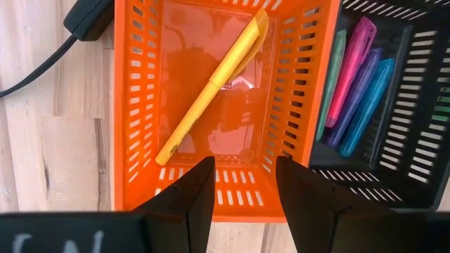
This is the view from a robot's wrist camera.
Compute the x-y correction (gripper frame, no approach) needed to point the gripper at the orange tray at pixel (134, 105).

left 0.064 metres and up 0.023 metres

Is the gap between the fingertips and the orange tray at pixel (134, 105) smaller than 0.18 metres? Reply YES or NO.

YES

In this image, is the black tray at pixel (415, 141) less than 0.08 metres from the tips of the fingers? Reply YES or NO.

NO

